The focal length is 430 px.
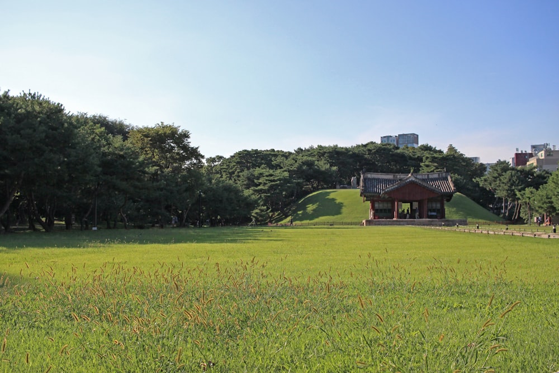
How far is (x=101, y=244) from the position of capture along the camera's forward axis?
55.1 feet

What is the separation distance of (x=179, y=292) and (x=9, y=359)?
241cm

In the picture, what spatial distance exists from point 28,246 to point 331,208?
150ft

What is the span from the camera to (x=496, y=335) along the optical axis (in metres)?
4.60

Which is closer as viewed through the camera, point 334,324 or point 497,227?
point 334,324

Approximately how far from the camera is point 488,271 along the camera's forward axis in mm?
8930

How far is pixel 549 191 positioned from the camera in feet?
140

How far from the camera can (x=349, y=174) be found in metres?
78.9

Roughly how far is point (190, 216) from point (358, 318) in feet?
155

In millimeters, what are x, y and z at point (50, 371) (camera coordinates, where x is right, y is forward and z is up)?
(-2007, 3752, -1618)

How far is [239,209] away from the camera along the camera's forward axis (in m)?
50.5

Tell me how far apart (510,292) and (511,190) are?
63384mm

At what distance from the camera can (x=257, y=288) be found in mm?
6590

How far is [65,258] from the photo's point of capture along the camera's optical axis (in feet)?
38.6

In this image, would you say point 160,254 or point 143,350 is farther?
point 160,254

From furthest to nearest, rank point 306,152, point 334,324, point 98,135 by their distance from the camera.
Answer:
point 306,152 > point 98,135 > point 334,324

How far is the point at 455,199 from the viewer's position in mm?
59969

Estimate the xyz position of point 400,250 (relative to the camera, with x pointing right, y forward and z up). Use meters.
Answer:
(4.03, 14.29, -2.14)

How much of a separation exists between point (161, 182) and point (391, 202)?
2542cm

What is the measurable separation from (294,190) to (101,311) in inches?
2355

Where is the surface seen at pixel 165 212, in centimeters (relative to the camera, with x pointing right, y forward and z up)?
(-1086, 4097, -246)

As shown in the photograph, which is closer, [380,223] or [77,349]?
[77,349]

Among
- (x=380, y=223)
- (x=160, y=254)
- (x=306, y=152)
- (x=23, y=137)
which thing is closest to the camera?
(x=160, y=254)
